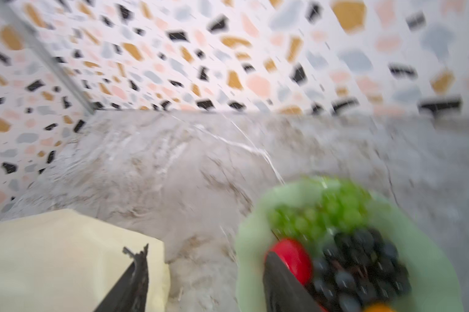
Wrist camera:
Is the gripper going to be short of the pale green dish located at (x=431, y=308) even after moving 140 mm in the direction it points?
no
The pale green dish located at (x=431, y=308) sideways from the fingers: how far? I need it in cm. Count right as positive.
22.8
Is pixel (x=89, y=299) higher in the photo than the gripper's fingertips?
no
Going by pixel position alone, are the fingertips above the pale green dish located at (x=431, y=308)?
yes
